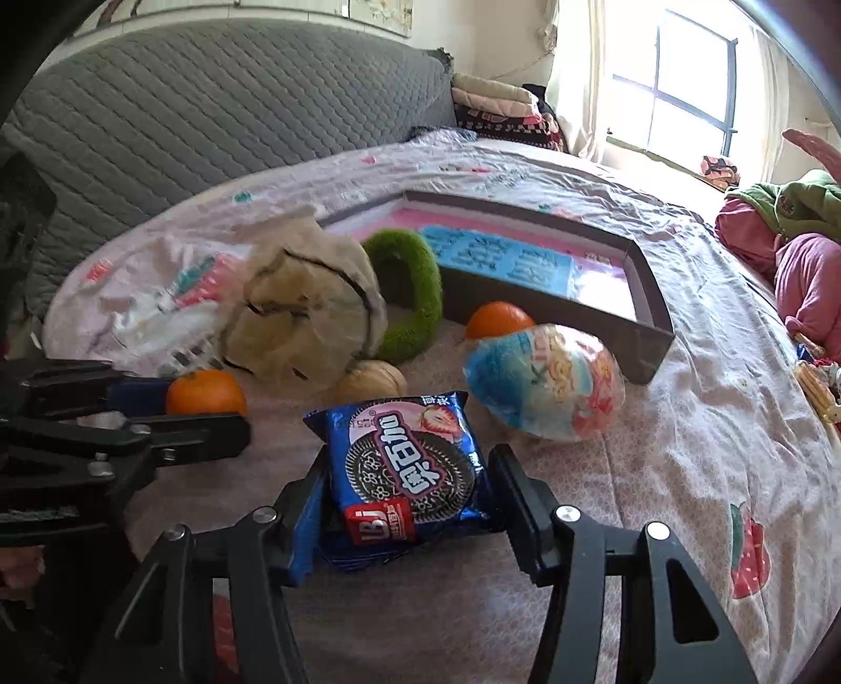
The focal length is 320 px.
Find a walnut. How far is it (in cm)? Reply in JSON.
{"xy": [371, 382], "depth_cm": 14.8}
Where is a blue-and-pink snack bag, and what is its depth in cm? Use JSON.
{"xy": [547, 382], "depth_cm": 11.7}
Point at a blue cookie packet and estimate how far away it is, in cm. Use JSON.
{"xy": [408, 474], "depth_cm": 9.6}
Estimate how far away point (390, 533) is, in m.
0.084
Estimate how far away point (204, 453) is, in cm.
9.7
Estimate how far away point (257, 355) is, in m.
0.166
